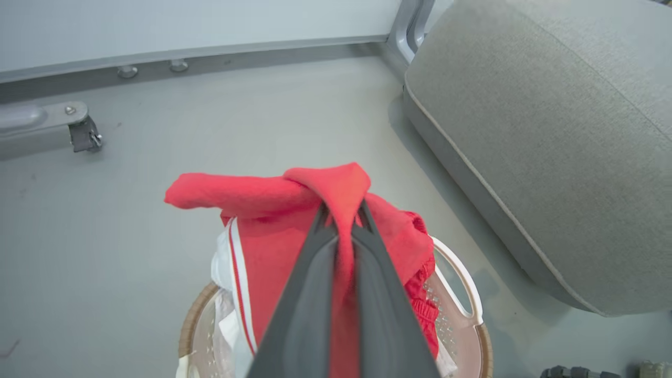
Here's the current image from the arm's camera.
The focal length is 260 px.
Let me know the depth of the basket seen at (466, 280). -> 29 cm.
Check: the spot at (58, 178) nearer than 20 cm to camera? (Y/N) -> N.
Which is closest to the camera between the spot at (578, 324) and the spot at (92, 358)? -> The spot at (92, 358).
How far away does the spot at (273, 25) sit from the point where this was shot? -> 55 cm.
